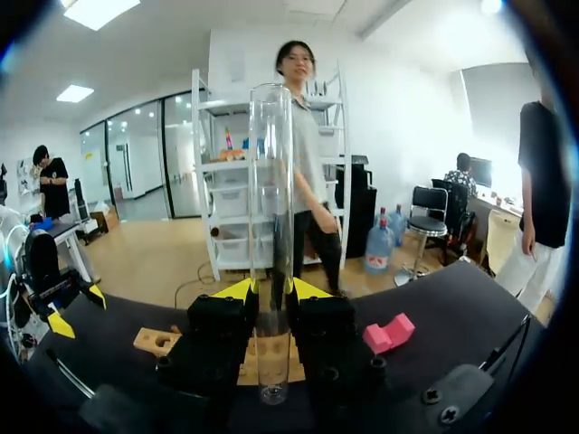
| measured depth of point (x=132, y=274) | 1.6 m |
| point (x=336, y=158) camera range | 1.4 m |
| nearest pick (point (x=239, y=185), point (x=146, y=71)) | point (x=239, y=185) |
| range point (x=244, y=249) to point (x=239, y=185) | 0.5 m |
